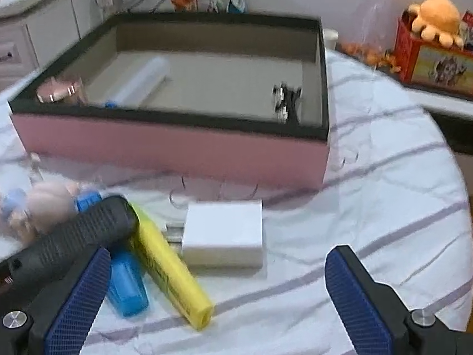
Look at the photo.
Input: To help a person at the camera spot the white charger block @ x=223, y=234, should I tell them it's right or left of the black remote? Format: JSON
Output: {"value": "right"}
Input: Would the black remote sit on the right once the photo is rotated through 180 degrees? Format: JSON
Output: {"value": "yes"}
